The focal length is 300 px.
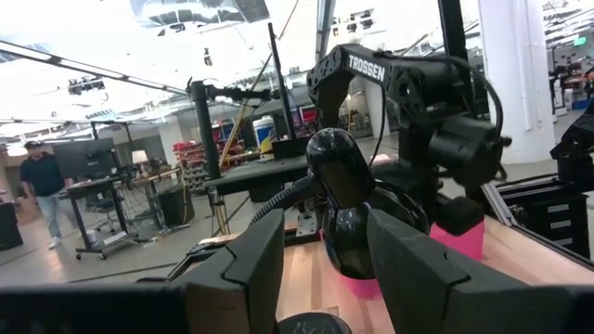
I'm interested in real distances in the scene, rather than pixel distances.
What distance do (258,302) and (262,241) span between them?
16mm

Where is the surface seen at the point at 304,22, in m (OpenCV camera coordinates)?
(0.077, -2.173, 4.413)

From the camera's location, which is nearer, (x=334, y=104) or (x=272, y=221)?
(x=272, y=221)

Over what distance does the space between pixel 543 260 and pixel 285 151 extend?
1.37 m

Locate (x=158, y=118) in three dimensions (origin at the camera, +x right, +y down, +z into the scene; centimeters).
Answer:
(-229.4, -83.9, 485.1)

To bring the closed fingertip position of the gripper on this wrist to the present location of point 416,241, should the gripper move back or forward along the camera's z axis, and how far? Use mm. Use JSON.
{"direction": "back", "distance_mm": 31}

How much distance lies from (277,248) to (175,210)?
455.4cm

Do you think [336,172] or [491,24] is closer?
[336,172]

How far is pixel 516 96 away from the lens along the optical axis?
10.916 feet

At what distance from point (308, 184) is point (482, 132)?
20.1 cm

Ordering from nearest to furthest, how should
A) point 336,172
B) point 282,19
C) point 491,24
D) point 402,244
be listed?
1. point 402,244
2. point 336,172
3. point 491,24
4. point 282,19

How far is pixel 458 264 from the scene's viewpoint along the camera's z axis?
0.07 metres

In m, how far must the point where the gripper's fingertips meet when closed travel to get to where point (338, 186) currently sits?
0.21

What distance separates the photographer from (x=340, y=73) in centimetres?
55.7

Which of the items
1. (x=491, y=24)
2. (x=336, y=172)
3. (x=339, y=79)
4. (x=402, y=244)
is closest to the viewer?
(x=402, y=244)

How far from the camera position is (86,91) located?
14.798 ft

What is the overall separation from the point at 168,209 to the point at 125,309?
15.065ft

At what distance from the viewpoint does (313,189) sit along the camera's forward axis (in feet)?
1.20

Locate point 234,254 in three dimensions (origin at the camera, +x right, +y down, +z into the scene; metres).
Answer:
(-0.015, 0.020, 0.070)

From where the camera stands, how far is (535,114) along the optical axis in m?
3.35

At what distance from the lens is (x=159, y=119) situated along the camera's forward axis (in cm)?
485.9

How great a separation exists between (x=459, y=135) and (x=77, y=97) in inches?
218.75

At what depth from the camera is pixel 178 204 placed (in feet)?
14.03

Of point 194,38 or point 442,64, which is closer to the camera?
point 442,64

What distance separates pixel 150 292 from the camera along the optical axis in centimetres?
3.5

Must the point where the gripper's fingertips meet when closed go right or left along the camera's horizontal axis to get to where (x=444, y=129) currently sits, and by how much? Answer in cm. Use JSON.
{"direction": "right", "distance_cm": 16.1}

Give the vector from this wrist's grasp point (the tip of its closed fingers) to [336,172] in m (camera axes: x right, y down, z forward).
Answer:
(0.028, -0.017, 0.203)
